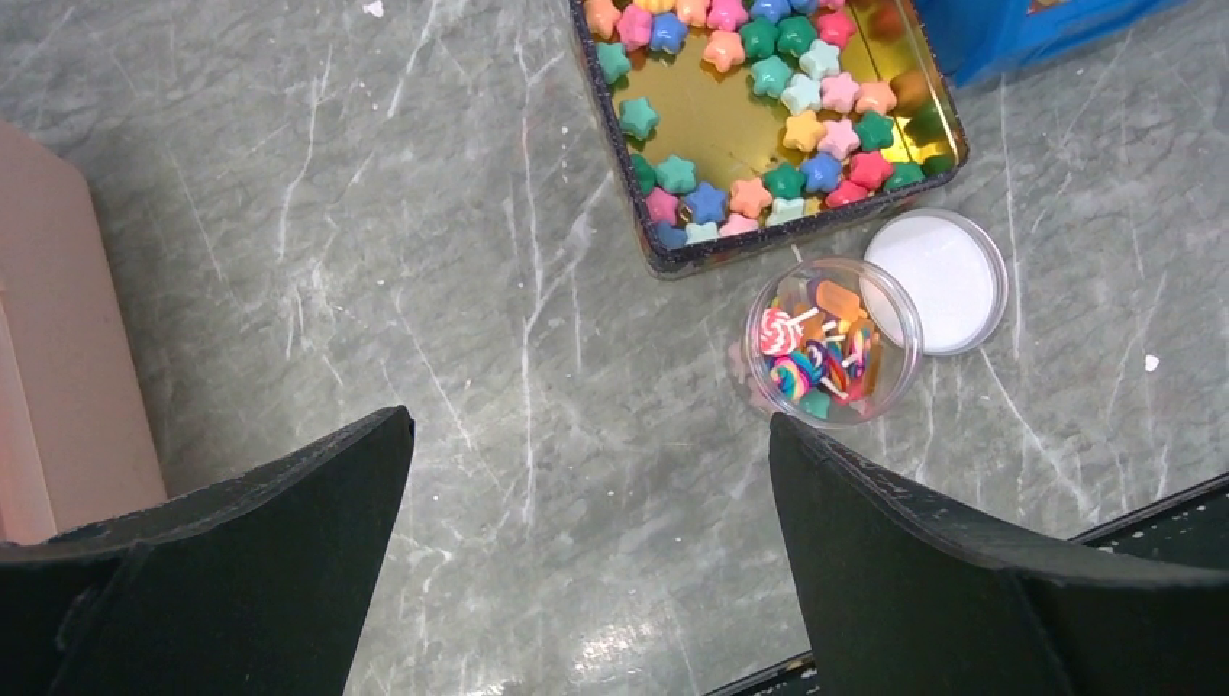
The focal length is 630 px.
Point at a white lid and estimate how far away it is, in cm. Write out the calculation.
Position in the image: (936, 253)
Opposite edges: (906, 214), (984, 338)
Size in pixels = √((984 - 906)² + (338 - 214)²) = 146 px
Physical size ≈ 8.4 cm
Depth = focal length · physical size / size in pixels = 630 · 8.4 / 146 = 36.2 cm
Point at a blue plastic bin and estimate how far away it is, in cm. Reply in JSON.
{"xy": [992, 36], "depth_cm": 31.8}
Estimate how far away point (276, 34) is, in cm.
36.6
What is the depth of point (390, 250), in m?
0.354
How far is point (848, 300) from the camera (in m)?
0.333
